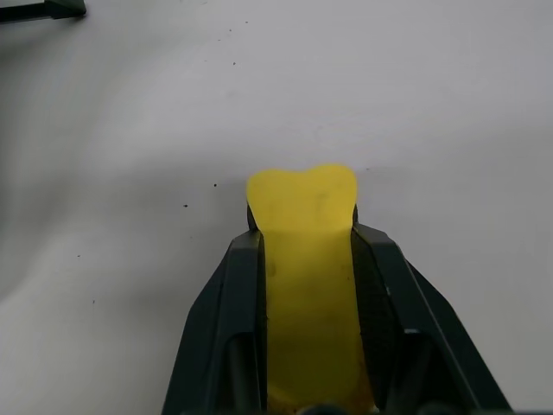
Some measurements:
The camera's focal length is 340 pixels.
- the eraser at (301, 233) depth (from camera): 9.4cm
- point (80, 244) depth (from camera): 12.3cm
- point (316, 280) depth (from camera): 8.7cm
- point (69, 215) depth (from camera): 12.9cm
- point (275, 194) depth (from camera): 10.2cm
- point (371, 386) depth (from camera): 7.2cm
